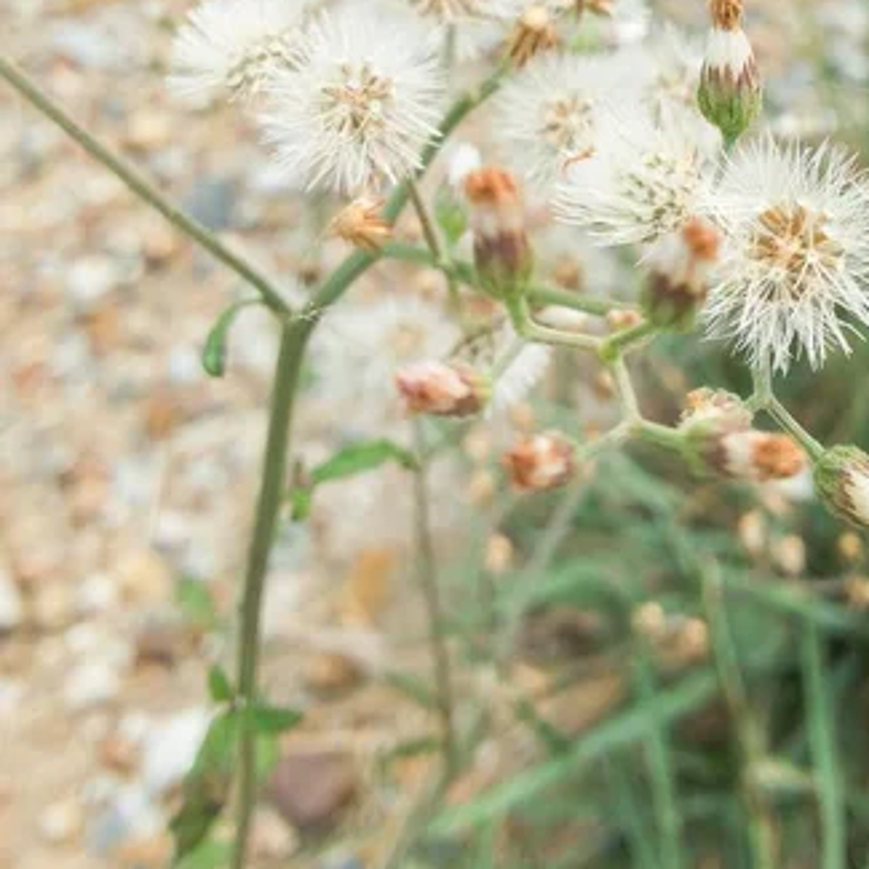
### Nearer to camera: the spot at pixel (560,701), or the flower cluster at (592,148)?
(A) the flower cluster at (592,148) (B) the spot at pixel (560,701)
(A)

### How far back from the lens is the dried flower head at (798,252)?
(A) 9.0 centimeters (B) 14.0 centimeters (C) 21.9 centimeters
(B)

### How far is the spot at pixel (720,741) beyond the green stem at (255,616) as seen from the camera?
(A) 8.2 centimeters (B) 14.0 centimeters
(A)

### Judging from the image, how far is the flower bud at (728,70) from the dried flower head at (798,252)?
1.3 centimeters

### Distance between the flower cluster at (592,148) and the green stem at (255,616) please
(A) 4.3 centimeters (B) 7.6 centimeters (C) 13.3 centimeters
(A)

### How far off is the flower bud at (728,70) from whoever took this picture?
(A) 24.2 centimeters (B) 8.3 centimeters (C) 14.2 centimeters
(C)

### The green leaf at (348,469) and the spot at pixel (720,741): distance?
(A) 5.5 centimeters (B) 9.3 centimeters
(B)

### please estimate depth for the green leaf at (348,469)
(A) 16.3 centimeters (B) 7.5 centimeters
(A)

